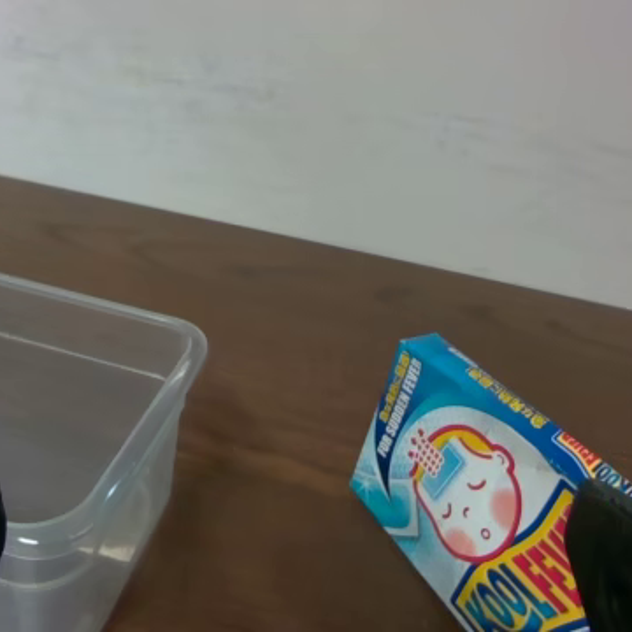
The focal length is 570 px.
The distance separating the blue Koolfever box at column 499, row 509 from the fingertips is 177 millimetres.
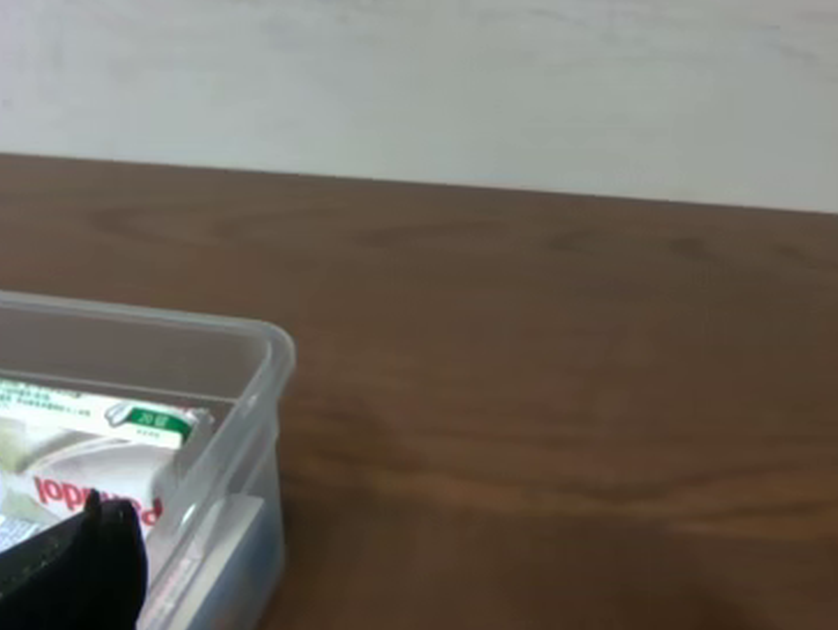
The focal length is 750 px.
The distance separating the white packet at column 24, row 422 from the fingertips is 215 millimetres.
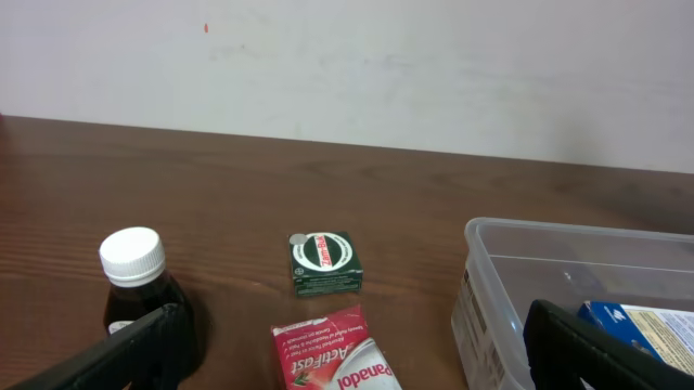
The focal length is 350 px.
The distance separating the green box at column 324, row 261 from the fingertips is 230 millimetres.
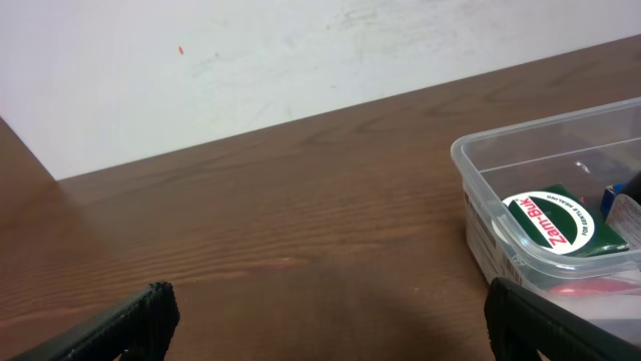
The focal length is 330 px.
The distance separating the tin at column 553, row 223 from the fingertips is 189 millimetres.
